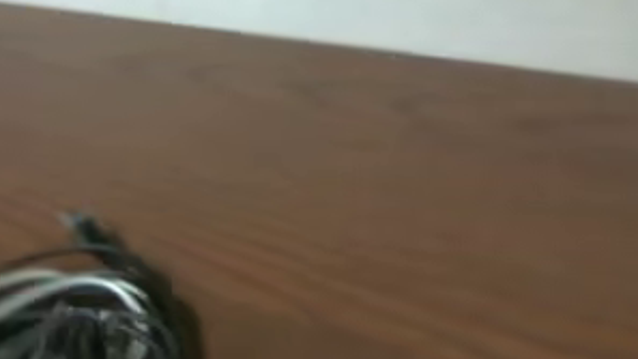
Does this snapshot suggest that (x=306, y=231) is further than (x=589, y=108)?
No

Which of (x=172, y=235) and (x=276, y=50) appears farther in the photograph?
(x=276, y=50)

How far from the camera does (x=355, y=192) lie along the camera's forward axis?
0.478 m

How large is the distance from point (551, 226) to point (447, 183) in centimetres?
8.1

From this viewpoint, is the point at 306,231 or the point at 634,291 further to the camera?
the point at 306,231

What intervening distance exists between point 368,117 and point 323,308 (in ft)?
0.714

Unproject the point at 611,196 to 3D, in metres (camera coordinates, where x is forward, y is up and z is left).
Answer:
(0.438, -0.012, -0.193)

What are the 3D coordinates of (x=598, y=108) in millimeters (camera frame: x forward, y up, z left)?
(537, 57, -227)

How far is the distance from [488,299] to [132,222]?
0.236 meters

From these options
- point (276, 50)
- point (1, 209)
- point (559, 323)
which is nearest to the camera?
point (559, 323)

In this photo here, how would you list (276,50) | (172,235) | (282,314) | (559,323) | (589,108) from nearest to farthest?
(559,323)
(282,314)
(172,235)
(589,108)
(276,50)

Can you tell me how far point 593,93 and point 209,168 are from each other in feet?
1.040

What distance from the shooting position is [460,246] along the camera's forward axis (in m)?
0.416

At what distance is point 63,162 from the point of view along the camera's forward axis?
55.4 centimetres

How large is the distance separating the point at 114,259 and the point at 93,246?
0.056 ft

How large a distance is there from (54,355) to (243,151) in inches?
17.72

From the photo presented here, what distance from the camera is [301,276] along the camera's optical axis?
412 mm

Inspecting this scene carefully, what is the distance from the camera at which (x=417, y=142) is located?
1.710ft

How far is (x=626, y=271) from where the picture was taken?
379 millimetres

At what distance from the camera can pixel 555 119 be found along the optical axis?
531mm

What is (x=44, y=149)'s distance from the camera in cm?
57.4

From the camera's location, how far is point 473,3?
61.0 centimetres

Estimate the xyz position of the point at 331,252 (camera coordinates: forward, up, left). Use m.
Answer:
(0.428, -0.043, -0.009)
